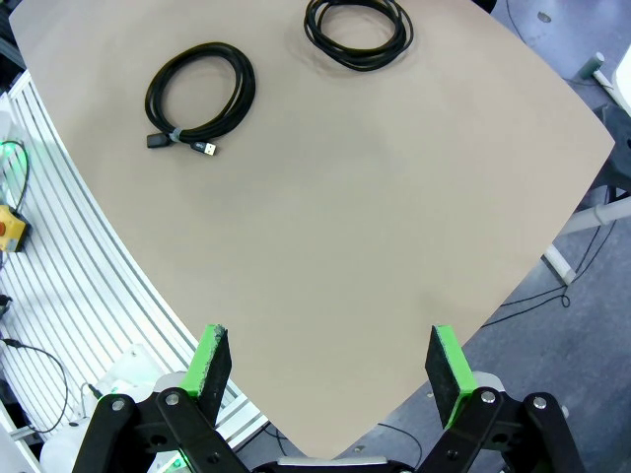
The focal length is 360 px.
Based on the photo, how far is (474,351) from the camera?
3.809 feet

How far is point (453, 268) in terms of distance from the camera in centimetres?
37.6

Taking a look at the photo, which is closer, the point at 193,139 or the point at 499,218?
the point at 499,218

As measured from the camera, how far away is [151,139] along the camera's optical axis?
0.407 m

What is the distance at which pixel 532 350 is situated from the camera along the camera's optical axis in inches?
44.82

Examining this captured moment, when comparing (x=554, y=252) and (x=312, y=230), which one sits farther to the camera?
(x=554, y=252)

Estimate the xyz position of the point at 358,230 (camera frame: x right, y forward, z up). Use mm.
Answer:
(46, 388, 21)

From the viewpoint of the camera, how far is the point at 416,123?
393mm

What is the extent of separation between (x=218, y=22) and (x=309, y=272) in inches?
15.11

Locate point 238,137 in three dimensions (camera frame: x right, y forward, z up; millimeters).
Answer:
(-94, 409, 135)

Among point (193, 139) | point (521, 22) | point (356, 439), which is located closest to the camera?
point (356, 439)

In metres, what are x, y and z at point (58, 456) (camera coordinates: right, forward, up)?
(-0.302, 0.283, -0.244)

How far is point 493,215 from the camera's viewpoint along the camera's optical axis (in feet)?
1.237

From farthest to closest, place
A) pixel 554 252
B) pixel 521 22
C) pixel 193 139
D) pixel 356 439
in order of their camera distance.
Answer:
pixel 521 22
pixel 554 252
pixel 193 139
pixel 356 439

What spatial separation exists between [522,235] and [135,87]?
55.3cm

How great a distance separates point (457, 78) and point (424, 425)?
1222 mm

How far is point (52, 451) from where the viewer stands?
0.288 metres

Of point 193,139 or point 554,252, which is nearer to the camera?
point 193,139

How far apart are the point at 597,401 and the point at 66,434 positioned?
1765 mm

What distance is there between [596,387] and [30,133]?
2.133 meters

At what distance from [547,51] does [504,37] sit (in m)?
1.371

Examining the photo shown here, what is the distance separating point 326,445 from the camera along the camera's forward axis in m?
0.369

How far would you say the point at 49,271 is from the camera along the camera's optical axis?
1.902 feet
